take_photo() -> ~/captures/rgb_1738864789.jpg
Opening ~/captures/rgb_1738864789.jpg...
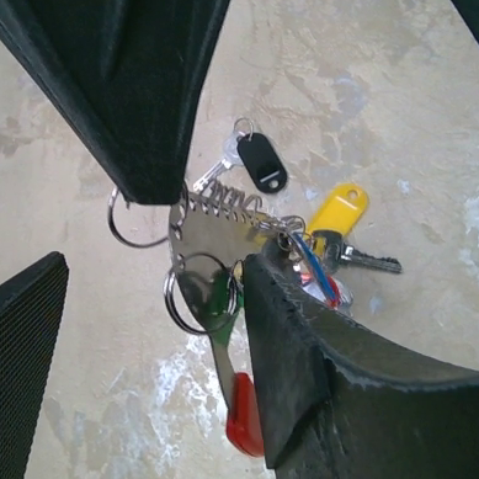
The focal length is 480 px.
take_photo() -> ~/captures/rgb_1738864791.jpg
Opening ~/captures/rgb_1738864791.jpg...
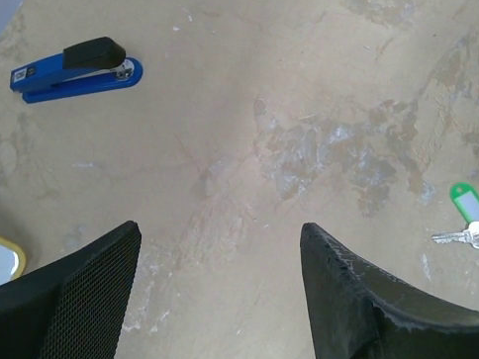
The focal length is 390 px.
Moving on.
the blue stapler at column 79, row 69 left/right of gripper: left
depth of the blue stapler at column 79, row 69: 16.6 inches
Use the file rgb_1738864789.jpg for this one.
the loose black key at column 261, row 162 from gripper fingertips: 7.4 inches
